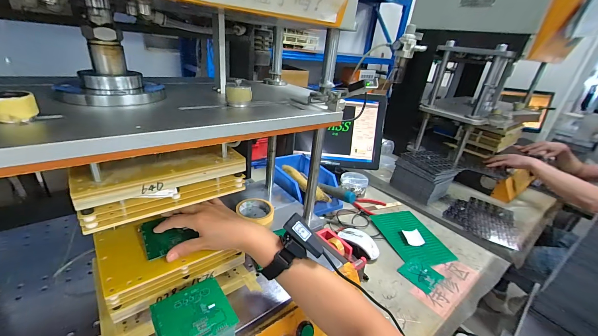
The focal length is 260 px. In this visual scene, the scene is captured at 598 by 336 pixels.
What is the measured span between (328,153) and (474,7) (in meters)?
0.745

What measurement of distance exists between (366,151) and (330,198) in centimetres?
30.2

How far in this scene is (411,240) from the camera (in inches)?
29.35

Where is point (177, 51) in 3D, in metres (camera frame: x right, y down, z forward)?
(-0.812, -0.783, 1.748)

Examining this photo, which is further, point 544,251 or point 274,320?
point 544,251

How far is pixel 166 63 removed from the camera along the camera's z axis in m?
1.765

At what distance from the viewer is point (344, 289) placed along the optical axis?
1.191 ft

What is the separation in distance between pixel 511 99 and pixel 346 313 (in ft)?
5.108

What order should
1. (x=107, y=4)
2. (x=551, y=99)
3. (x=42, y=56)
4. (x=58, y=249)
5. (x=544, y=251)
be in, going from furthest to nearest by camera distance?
1. (x=551, y=99)
2. (x=544, y=251)
3. (x=42, y=56)
4. (x=58, y=249)
5. (x=107, y=4)

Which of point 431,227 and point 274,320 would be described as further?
point 431,227

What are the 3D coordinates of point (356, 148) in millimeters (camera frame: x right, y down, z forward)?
(216, -73, 981)

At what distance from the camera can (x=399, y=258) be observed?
67.4cm

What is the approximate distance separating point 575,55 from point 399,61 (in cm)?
124.9

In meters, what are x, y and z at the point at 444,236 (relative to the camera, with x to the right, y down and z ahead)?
(0.432, 0.202, 0.773)

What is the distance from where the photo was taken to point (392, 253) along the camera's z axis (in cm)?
68.6

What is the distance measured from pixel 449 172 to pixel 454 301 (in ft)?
1.708

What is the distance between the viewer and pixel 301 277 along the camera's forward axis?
1.241 ft

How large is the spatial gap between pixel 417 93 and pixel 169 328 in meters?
1.201

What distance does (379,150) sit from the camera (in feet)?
3.195

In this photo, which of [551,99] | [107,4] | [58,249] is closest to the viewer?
[107,4]

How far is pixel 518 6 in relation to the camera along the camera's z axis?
2.764ft

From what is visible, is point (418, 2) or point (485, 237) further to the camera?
point (418, 2)

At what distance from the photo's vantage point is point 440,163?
95.7 cm
